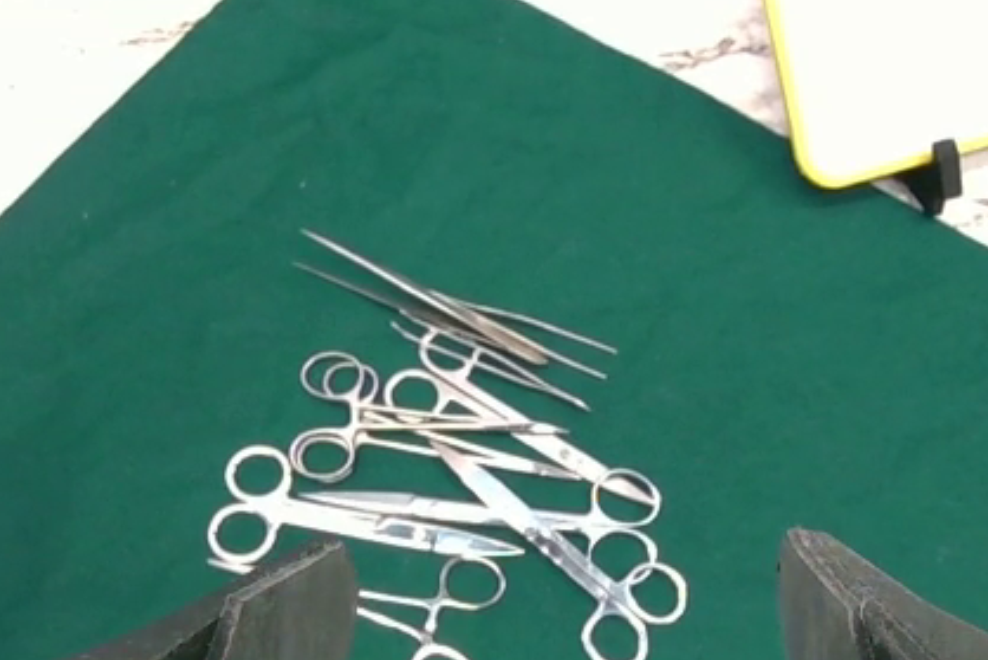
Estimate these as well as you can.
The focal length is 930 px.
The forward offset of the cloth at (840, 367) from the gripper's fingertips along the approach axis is 24 cm.
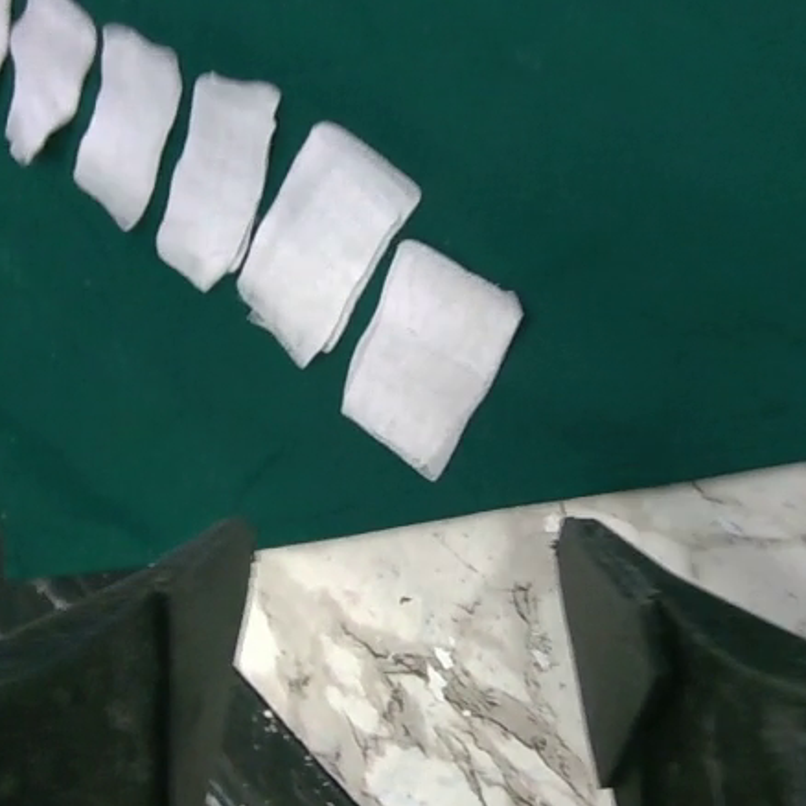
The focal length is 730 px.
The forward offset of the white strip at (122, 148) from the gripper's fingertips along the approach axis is 20 cm.
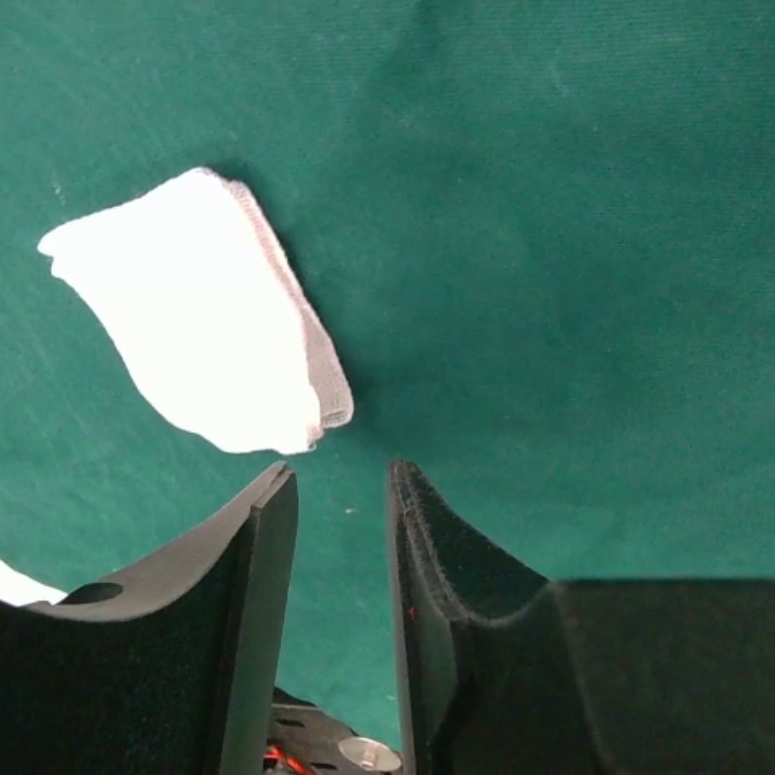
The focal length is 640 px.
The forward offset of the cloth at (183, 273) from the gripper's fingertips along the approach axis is 4 cm.
